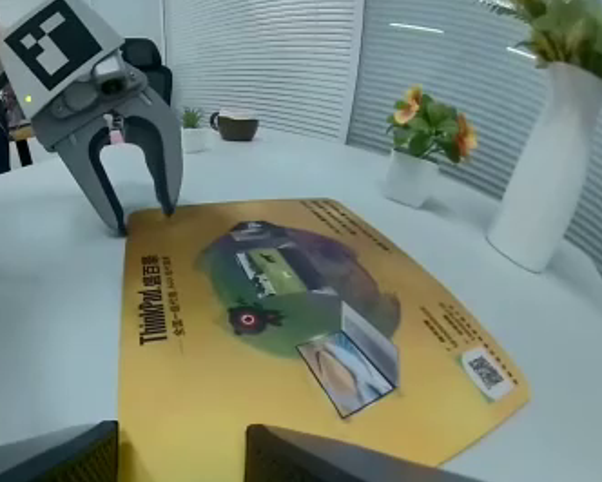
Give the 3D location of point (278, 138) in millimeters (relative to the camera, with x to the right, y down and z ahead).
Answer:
(-49, -273, 747)

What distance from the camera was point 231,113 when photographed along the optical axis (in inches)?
24.77

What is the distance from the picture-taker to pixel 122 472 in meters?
0.07

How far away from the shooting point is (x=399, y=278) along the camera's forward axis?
237mm

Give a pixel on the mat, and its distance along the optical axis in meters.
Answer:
(300, 310), 0.174 meters

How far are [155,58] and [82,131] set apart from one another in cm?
138.1

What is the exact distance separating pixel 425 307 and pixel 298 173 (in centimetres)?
30.5

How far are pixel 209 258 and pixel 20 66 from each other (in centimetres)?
19.8

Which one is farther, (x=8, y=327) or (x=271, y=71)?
(x=271, y=71)

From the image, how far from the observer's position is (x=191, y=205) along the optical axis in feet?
0.93

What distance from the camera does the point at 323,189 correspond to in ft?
1.32

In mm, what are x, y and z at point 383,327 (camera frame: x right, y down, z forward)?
(55, 52, 178)

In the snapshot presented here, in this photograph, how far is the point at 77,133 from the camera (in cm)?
16.7

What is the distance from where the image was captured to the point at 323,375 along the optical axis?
0.441 feet

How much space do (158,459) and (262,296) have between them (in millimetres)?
116

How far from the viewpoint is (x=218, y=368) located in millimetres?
121

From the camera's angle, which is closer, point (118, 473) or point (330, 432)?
point (118, 473)
